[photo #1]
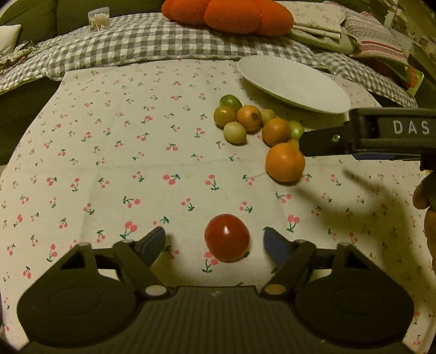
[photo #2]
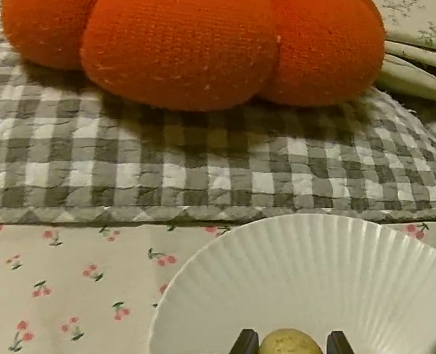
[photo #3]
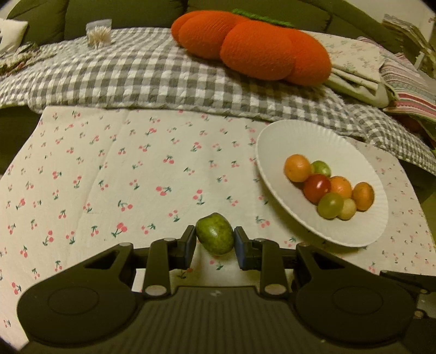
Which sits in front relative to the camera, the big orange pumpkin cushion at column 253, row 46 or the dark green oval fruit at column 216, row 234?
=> dark green oval fruit
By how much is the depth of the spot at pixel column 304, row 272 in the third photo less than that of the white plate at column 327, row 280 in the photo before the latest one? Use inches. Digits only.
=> 5.9
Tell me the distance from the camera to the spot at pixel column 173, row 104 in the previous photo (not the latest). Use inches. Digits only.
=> 10.3
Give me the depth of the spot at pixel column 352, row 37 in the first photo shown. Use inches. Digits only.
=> 16.8
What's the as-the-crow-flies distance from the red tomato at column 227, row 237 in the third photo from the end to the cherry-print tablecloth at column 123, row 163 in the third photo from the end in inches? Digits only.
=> 5.5
